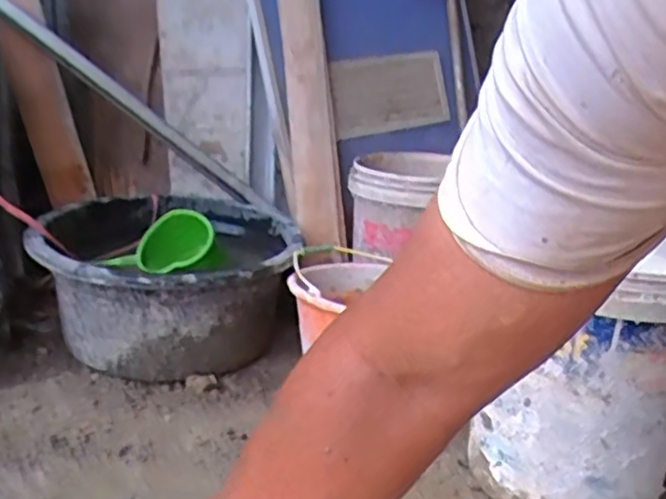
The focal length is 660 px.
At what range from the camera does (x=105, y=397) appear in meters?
1.120

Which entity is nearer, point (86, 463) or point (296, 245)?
point (86, 463)

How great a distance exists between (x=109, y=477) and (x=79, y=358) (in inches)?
13.28

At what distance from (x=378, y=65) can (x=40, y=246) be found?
839mm

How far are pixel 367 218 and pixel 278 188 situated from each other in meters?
0.367

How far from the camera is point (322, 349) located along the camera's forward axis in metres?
0.377

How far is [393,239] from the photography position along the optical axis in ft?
4.144

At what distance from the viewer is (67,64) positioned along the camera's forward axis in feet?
4.441

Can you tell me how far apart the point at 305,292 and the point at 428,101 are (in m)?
0.749

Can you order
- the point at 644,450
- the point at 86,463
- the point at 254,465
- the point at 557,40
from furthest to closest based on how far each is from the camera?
the point at 86,463, the point at 644,450, the point at 254,465, the point at 557,40

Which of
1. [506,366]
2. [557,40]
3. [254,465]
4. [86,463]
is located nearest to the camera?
[557,40]

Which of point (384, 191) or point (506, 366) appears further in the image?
point (384, 191)

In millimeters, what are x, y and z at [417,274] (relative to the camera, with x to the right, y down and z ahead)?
(43, 13, 334)

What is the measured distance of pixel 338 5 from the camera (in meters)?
1.458

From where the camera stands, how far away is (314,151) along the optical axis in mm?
1456

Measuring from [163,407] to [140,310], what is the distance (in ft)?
0.551

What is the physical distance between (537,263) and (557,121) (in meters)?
0.064

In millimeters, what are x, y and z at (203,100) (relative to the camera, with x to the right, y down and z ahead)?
(-314, -362, 1601)

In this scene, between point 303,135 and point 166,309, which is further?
point 303,135

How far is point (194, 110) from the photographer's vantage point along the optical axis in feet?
5.289

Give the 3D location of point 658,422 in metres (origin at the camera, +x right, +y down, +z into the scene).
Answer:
(0.409, 0.218, 0.831)

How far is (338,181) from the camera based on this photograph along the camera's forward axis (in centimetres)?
145.1

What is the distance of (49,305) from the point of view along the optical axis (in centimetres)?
141.9
